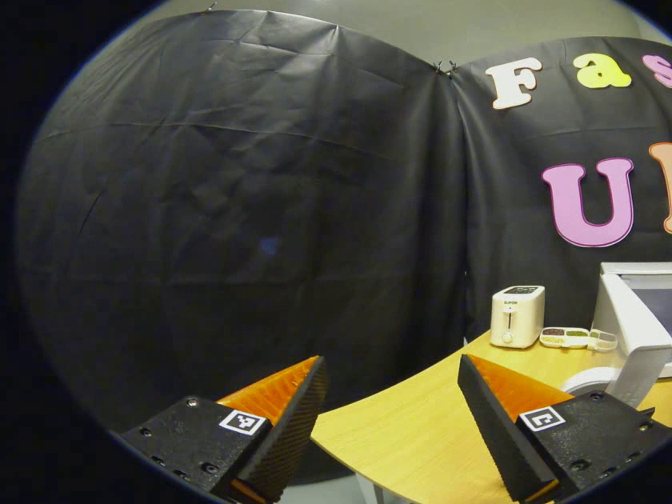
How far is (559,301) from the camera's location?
0.54 meters

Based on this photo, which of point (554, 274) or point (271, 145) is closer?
point (271, 145)

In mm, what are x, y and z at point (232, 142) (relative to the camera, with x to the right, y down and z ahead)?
(-221, -244, 447)

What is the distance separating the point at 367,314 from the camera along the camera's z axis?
1.962 ft

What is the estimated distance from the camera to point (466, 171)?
81.8cm

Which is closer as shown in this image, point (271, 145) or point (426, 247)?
point (271, 145)

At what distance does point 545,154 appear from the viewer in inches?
21.78

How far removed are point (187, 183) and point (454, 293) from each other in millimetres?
830

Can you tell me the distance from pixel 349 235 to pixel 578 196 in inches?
26.67

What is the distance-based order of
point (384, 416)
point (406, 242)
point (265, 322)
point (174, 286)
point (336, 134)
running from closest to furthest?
point (384, 416) → point (174, 286) → point (265, 322) → point (336, 134) → point (406, 242)

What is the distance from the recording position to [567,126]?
1.490 ft

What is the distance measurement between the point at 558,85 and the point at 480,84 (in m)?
0.38

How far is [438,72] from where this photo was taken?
0.85 metres

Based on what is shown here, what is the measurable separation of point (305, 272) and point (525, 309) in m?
0.51

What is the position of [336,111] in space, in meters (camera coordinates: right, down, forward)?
(-0.017, -0.404, 0.566)

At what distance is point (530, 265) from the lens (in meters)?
0.64

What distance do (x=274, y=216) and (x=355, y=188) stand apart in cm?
21.4

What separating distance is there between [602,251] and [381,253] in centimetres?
64.0

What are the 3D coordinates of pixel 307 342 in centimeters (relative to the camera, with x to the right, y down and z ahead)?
(-6.8, 22.1, 52.3)

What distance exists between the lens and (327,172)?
0.56 m

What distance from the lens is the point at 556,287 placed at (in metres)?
0.56

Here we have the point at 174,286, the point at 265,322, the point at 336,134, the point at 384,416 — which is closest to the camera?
the point at 384,416

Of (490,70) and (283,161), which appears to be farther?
(490,70)
